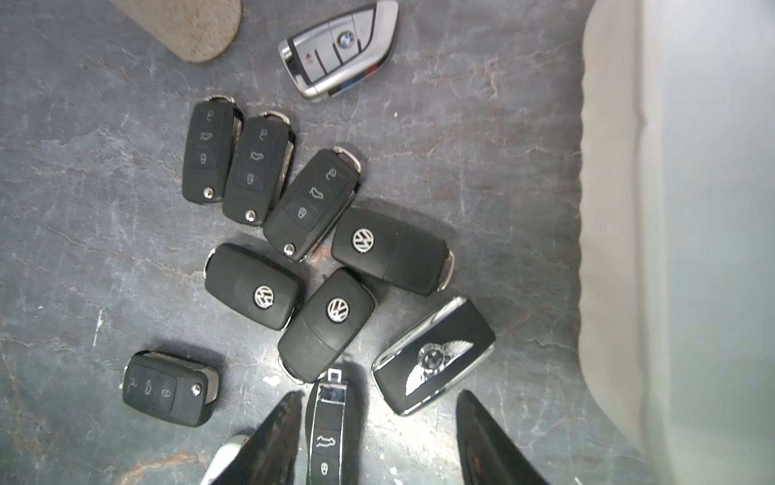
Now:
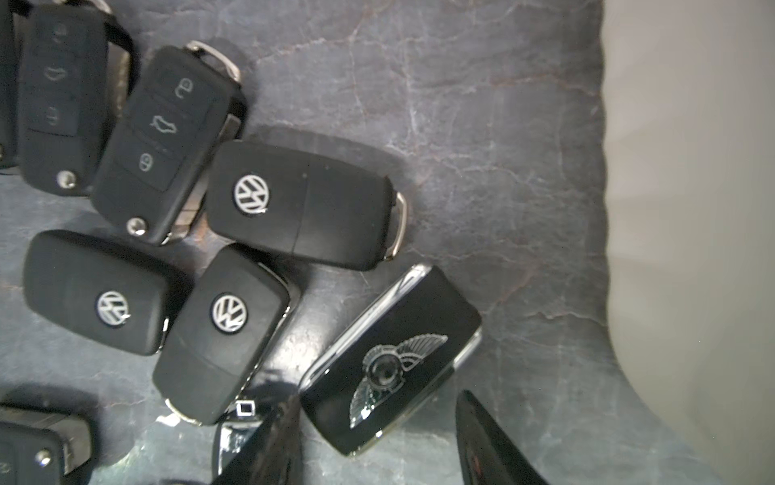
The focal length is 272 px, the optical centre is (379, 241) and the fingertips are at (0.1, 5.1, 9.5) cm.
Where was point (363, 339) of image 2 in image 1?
[421, 338]
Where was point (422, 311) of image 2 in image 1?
[459, 326]
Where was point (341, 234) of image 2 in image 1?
[414, 271]
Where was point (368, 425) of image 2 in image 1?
[417, 395]
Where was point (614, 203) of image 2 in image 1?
[584, 275]
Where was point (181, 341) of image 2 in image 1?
[304, 324]
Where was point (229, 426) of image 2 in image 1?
[321, 386]
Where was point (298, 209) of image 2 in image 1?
[390, 252]
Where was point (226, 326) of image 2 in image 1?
[334, 318]
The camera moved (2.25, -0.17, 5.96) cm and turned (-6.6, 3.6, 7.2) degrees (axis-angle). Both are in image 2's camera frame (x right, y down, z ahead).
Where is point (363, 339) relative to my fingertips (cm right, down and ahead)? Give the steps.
Same point in image 1: (421, 338)
Lens distortion: small
With the camera's turn undone = (421, 338) rotated by (6.6, -3.6, -7.2) degrees = (412, 299)
Shift in x = 412 − 363 = 49 px
Pixels from centre = 412 − 379 = 33 px
Depth = (focal length × move right − pixels from centre × move ahead) / shift = (272 × 2.25 − 33 × 5.96) / 49 = (612 − 196.68) / 49 = 415.32 / 49 = 8.5 cm
Right of the camera ≈ -0.5 cm
Down from the camera ≈ 2.9 cm
Offset = (right, down, depth) − fingertips = (-0.5, 2.9, 8.5) − (0.1, 5.1, 9.5) = (-0.6, -2.2, -1.0) cm
Between the fingers? no
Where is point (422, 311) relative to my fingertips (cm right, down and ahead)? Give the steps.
Same point in image 1: (459, 326)
Lens distortion: small, but non-square pixels can throw off triangulation
Depth by eye ≈ 8.8 cm
Right of the camera ≈ 1.4 cm
Down from the camera ≈ 2.1 cm
Offset = (right, down, depth) − fingertips = (1.4, 2.1, 8.8) − (0.1, 5.1, 9.5) = (1.3, -3.0, -0.7) cm
Between the fingers? no
